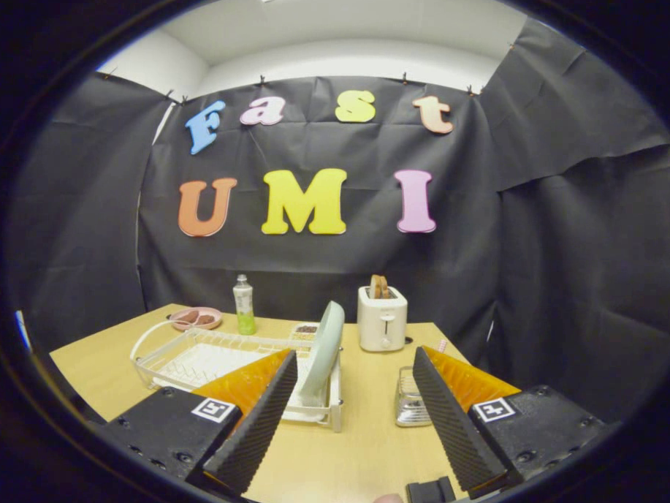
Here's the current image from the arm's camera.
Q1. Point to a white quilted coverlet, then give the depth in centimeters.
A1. I don't see any white quilted coverlet in this image.

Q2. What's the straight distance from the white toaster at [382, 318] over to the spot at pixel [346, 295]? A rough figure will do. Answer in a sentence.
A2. My estimate is 36 centimetres.

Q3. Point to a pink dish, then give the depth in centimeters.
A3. [196, 317], 73 centimetres

